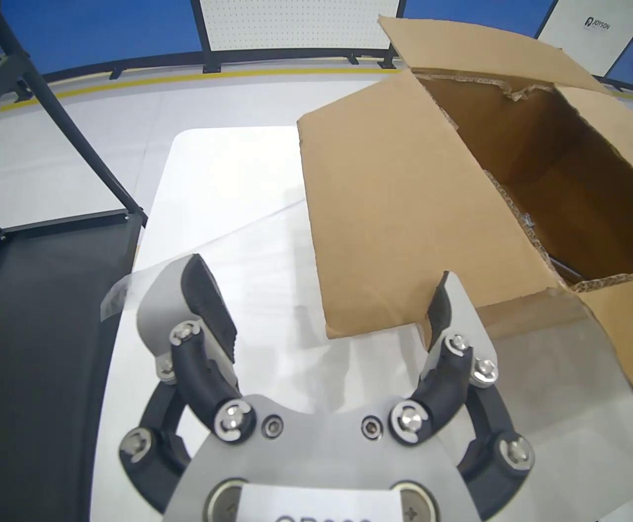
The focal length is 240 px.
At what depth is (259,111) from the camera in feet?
5.127

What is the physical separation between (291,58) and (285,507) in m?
2.550

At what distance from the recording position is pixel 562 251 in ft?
1.013

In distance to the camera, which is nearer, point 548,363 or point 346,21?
point 548,363

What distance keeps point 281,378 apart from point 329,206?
0.168 m

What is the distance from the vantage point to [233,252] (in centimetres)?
29.0

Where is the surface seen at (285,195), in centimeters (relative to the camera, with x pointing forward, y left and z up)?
(34.3, 5.3, 9.6)

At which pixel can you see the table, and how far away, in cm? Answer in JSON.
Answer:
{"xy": [223, 196], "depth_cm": 33.5}

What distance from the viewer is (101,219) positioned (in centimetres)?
53.5

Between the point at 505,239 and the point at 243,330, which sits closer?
the point at 505,239

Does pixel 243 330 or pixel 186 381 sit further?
pixel 243 330

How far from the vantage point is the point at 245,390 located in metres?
0.218

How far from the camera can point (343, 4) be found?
1638 millimetres

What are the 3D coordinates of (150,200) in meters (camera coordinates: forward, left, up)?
(1.101, 0.826, 0.294)

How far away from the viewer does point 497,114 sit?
26.6 cm

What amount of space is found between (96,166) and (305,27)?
210.6 centimetres

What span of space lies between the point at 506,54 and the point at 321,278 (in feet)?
1.155

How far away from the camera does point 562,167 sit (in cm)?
32.9
